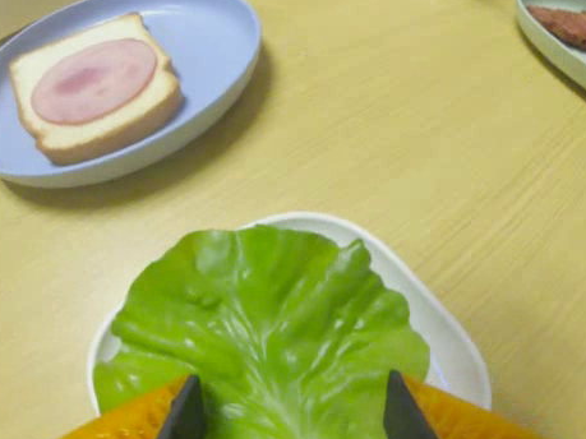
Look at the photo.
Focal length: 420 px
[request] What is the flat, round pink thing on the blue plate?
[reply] It looks like a slice of ham or a similar sliced meat.
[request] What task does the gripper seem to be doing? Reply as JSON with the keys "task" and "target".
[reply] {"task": "picking up an ingredient, probably to make a sandwich", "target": "lettuce leaf"}
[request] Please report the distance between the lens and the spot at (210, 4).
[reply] roughly 26.2 cm
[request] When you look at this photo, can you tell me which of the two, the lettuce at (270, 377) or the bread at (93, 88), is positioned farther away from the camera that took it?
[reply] the bread
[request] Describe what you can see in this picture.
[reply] A gripper with orange and black fingers reaches in from the bottom edge over a green leaf on a white dish. Behind it, a blue plate holds a slice of bread topped with a round pink slice of meat. Part of another dish with something reddish-brown on it shows at the top right, and everything rests on a light wood-grain table.
